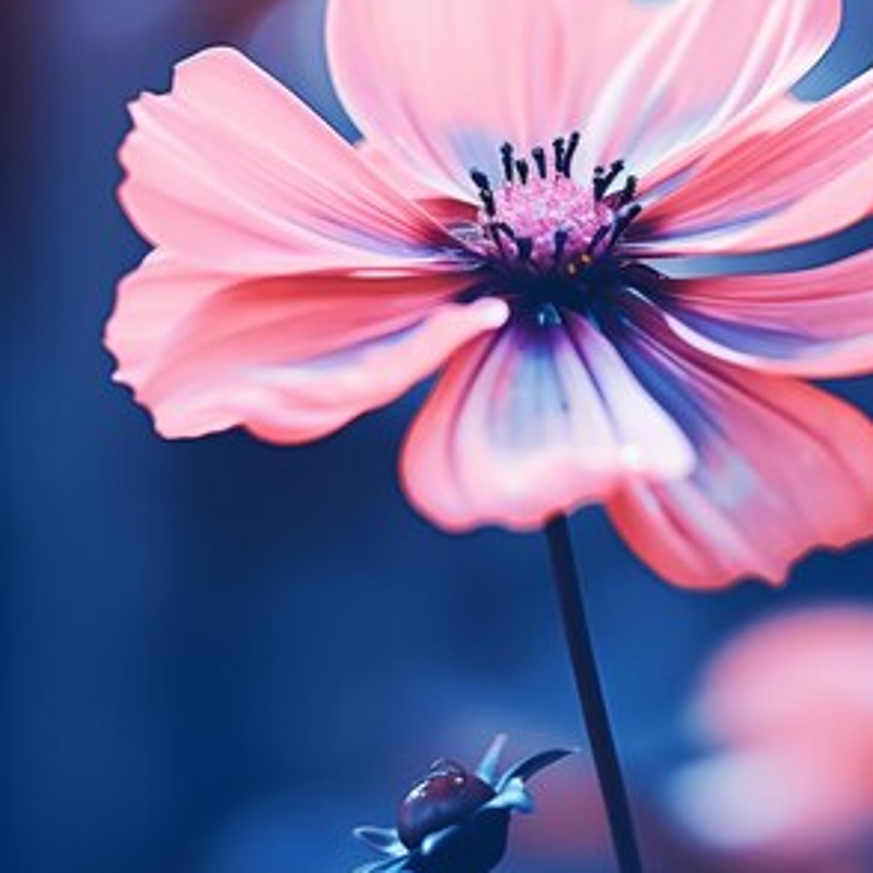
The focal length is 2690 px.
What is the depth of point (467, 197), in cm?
26.9
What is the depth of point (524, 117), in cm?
27.4
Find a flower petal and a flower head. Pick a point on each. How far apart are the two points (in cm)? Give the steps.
Flower petal: pixel (280, 345), depth ≈ 22.5 cm
Flower head: pixel (553, 247), depth ≈ 25.4 cm
Gap across the image ≈ 2.5 cm
Depth gap = 25.4 - 22.5 = 2.9 cm
Distance = √(gap across the image² + depth gap²) = √(2.5² + 2.9²) = 3.8 cm
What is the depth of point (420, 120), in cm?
27.2
